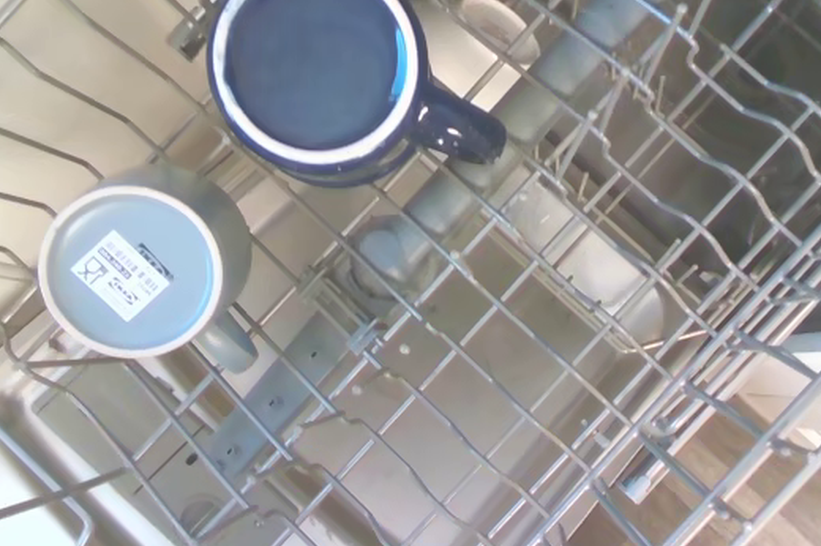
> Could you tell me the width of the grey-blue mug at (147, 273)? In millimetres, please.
95mm.
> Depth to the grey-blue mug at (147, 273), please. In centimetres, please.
41.6cm.
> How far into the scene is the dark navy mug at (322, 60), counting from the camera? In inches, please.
16.4in.
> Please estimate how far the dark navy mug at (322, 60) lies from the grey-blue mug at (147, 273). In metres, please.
0.121m.
